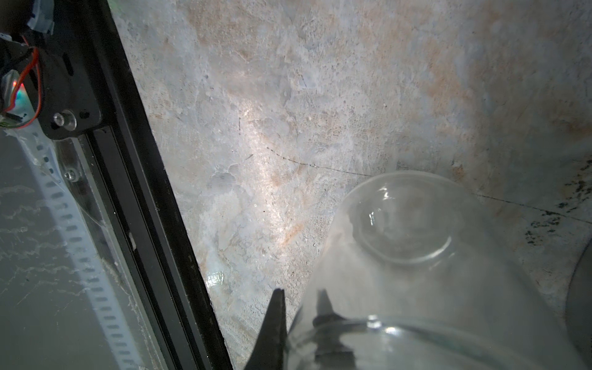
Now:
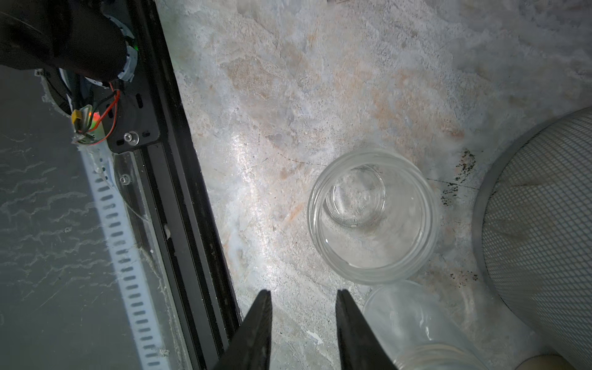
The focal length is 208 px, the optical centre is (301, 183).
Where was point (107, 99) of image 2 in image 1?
[18, 60]
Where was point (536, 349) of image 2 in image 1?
out of view
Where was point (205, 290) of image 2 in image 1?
[183, 313]
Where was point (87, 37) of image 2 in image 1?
moved
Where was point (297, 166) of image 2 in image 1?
[295, 169]
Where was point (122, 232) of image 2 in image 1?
[81, 238]
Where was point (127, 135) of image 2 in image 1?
[57, 116]
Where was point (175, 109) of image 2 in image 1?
[122, 77]
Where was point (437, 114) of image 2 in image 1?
[546, 91]
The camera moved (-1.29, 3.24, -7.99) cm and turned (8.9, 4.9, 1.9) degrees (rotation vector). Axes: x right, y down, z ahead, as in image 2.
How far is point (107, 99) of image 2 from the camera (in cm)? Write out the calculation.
Match in image 1: (18, 60)
Lens distortion: small, but non-square pixels can throw off triangulation
Depth by eye: about 22.5 cm
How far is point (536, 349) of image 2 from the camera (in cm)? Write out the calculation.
Match in image 1: out of view, so can't triangulate
Depth by eye: about 22.2 cm
